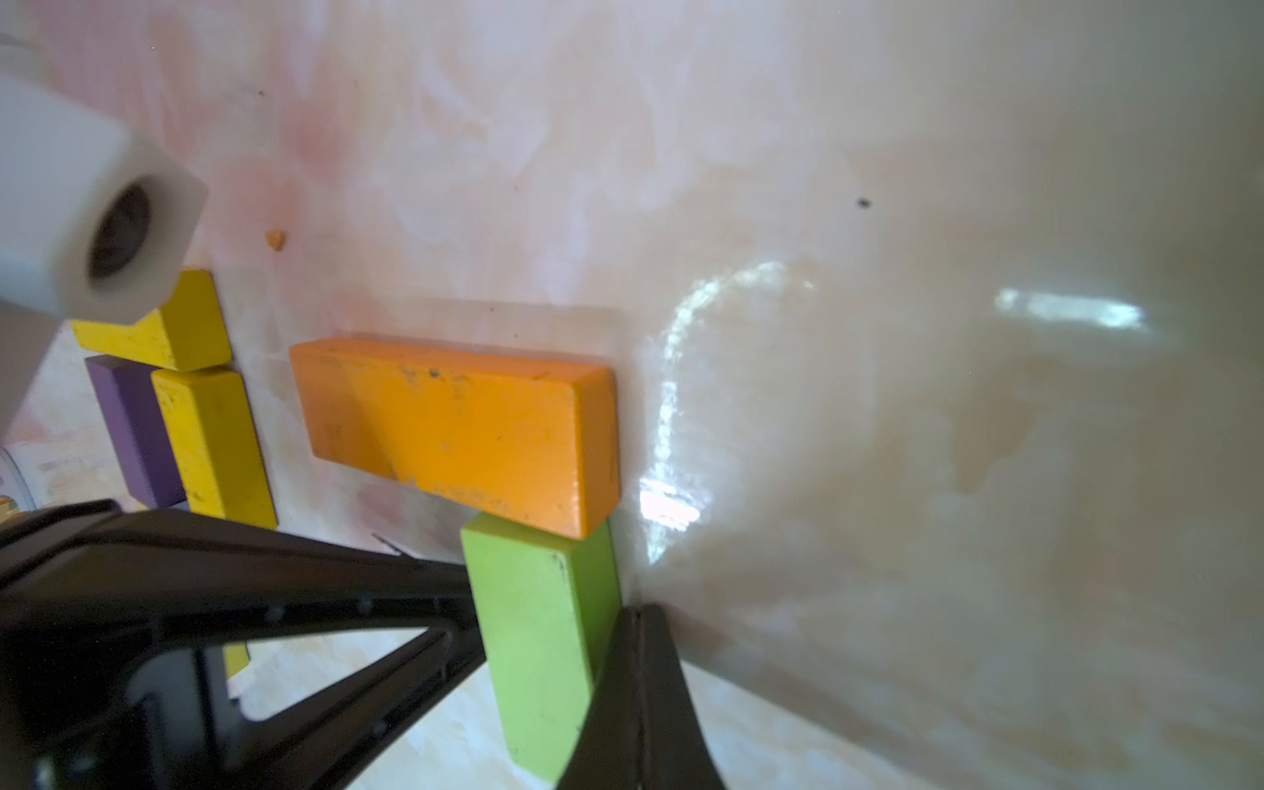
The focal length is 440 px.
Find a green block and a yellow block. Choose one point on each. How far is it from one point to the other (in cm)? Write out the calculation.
Green block: pixel (542, 577), depth ≈ 8.5 cm
Yellow block: pixel (204, 404), depth ≈ 14.7 cm
Gap across the image ≈ 12.8 cm
Depth gap = 14.7 − 8.5 = 6.2 cm
Distance = √(gap across the image² + depth gap²) = √(12.8² + 6.2²) = 14.2 cm
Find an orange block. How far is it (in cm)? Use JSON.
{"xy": [498, 432], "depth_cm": 8.3}
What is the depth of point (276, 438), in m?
0.154
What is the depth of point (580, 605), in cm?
8.5
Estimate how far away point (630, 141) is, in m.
0.074
